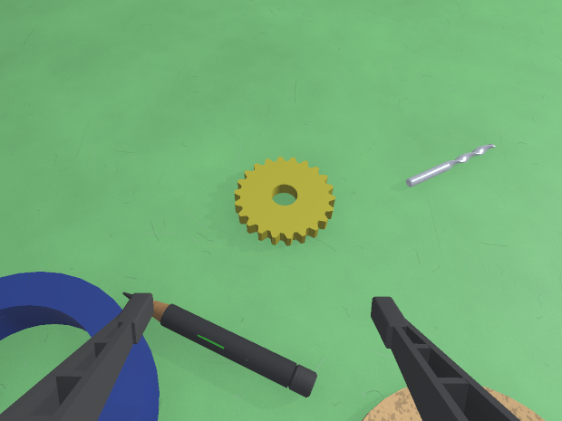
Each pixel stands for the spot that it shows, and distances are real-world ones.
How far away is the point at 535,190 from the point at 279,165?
0.140 m

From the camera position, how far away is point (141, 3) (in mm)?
329

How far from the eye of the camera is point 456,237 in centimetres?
21.3

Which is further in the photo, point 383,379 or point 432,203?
point 432,203

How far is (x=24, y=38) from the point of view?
0.300 meters

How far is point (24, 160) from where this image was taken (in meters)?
0.235

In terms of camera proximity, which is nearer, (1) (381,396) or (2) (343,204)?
(1) (381,396)

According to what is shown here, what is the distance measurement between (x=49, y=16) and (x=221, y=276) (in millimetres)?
270

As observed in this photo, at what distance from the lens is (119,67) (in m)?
0.283

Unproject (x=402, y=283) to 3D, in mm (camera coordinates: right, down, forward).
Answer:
(58, 35, 198)

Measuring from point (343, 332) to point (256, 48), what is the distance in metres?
0.211

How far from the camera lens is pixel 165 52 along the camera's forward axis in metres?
0.293

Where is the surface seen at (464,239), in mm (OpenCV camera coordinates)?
(93, 15, 213)

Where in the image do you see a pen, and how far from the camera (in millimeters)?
[235, 348], 169 millimeters

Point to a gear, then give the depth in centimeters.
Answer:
[284,217], 20.8 centimeters

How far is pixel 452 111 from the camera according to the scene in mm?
265

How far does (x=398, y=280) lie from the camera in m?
0.199

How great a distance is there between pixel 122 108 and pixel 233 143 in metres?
0.080
